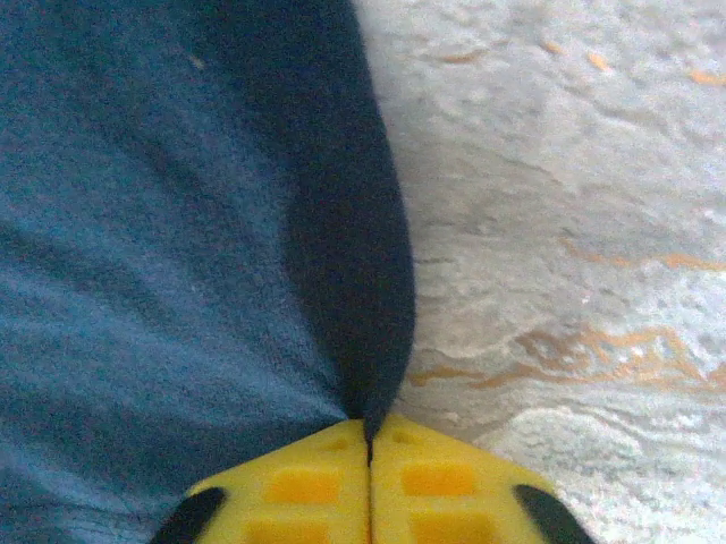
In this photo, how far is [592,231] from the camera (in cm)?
7.1

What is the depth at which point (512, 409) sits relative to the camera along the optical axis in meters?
0.086

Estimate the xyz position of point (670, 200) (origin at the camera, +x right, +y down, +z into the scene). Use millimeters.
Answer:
(47, -11, 68)

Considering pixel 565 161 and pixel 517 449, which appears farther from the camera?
pixel 517 449

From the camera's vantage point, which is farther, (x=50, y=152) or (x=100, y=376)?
(x=100, y=376)

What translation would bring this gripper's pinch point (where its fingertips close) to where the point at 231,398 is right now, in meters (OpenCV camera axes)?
(-0.030, -0.008, 0.003)

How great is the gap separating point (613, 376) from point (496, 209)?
1.51 inches

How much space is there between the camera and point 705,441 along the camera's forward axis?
0.081 meters

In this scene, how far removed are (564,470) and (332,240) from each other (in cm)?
6.6

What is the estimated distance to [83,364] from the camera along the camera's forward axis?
101 mm

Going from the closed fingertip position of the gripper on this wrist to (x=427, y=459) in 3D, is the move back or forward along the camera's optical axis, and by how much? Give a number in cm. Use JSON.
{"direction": "back", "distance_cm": 2.2}

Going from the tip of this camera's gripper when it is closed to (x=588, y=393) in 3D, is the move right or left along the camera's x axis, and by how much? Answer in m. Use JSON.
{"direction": "right", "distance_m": 0.041}

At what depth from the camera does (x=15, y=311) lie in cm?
9.6

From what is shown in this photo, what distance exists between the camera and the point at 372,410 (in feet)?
0.290

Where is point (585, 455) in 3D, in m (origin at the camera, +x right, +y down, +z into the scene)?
(0.044, 0.036, 0.087)

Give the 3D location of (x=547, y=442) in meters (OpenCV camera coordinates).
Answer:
(0.036, 0.034, 0.087)

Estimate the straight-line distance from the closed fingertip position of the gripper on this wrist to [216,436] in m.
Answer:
0.037

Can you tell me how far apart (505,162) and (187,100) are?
5.4cm

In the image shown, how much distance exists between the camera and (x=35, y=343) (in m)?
0.101

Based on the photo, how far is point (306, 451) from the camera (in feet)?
0.247

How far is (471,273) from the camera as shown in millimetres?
77

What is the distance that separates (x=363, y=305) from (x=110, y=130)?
0.182ft

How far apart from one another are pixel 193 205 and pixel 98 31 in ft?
0.103

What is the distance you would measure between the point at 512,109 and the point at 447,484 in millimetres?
60
